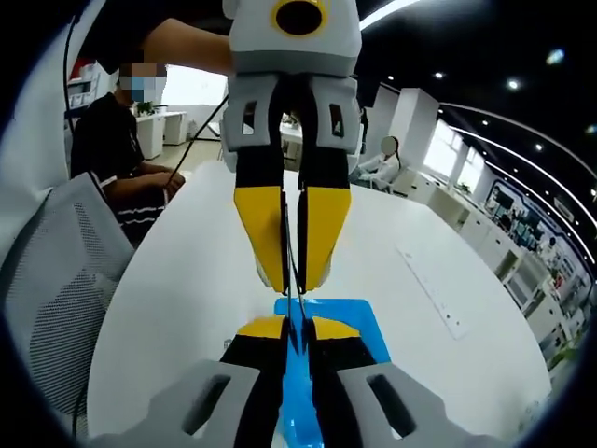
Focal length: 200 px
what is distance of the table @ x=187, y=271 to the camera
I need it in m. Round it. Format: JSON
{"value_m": 0.26}

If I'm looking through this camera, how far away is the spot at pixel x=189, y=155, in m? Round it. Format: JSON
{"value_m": 2.86}

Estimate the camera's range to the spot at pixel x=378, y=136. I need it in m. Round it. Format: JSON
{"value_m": 4.01}

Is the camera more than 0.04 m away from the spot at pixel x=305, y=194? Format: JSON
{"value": true}

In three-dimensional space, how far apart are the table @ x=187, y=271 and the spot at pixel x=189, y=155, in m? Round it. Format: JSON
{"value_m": 3.39}

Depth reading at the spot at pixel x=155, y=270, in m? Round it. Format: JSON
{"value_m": 0.24}

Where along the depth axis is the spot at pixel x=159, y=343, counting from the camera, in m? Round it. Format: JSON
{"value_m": 0.16}

